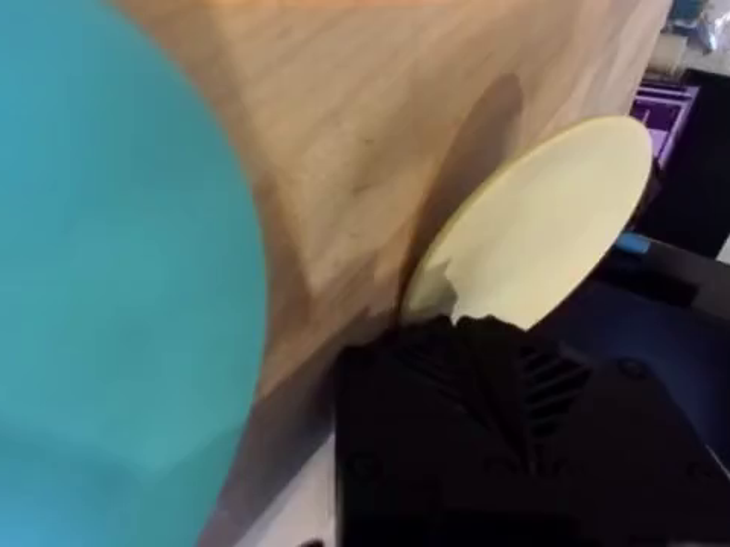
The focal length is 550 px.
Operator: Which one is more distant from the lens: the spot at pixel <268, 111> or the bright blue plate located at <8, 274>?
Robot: The farther one is the spot at pixel <268, 111>.
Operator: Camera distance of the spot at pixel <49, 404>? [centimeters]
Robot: 6.0 cm from the camera.
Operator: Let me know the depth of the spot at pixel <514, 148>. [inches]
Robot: Its depth is about 10.0 in.
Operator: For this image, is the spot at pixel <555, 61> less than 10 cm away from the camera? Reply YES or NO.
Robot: NO
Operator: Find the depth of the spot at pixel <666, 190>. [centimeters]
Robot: 196.1 cm from the camera.
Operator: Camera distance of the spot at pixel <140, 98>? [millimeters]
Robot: It's roughly 52 mm from the lens.
